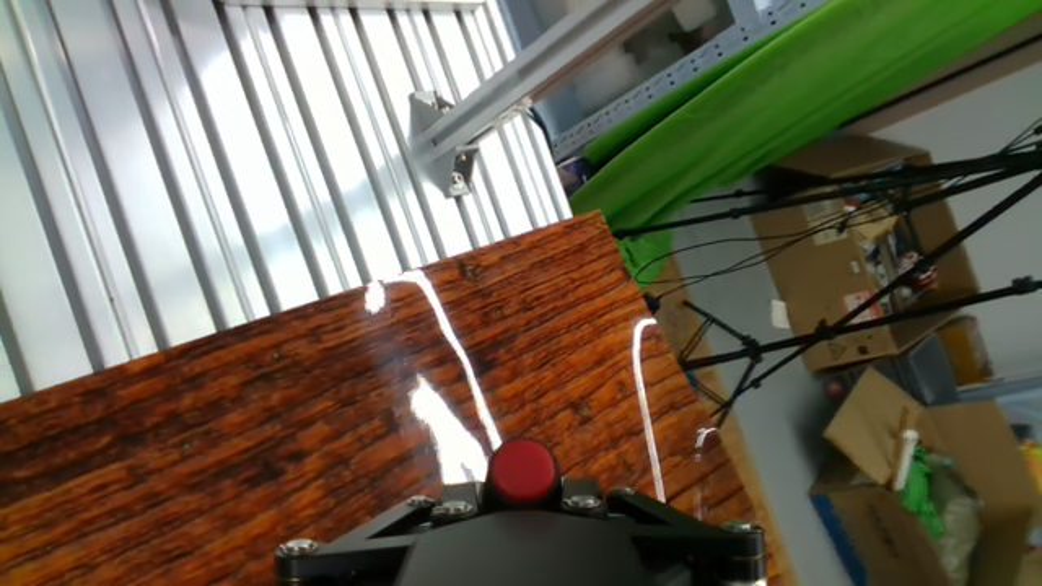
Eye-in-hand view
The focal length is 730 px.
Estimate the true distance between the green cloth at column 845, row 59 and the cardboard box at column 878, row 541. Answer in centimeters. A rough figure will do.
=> About 169 cm.
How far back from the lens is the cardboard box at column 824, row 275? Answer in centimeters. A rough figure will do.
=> About 257 cm.
